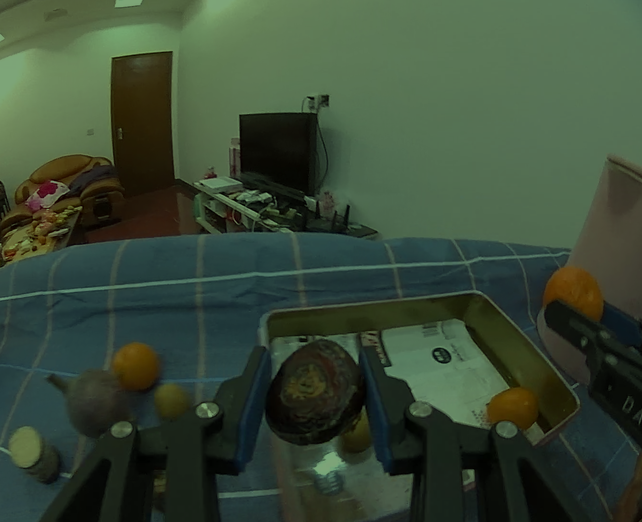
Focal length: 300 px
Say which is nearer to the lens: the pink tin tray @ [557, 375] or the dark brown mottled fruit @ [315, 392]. The dark brown mottled fruit
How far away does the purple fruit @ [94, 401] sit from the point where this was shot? Approximately 12.1 centimetres
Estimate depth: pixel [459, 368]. Approximately 22.1 centimetres
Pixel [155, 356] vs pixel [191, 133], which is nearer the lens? Pixel [155, 356]
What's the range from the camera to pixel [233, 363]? Approximately 21.5 centimetres
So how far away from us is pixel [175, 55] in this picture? Approximately 308.6 centimetres
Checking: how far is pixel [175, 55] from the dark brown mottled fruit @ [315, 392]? Approximately 476.8 centimetres
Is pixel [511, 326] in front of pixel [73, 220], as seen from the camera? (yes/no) Yes
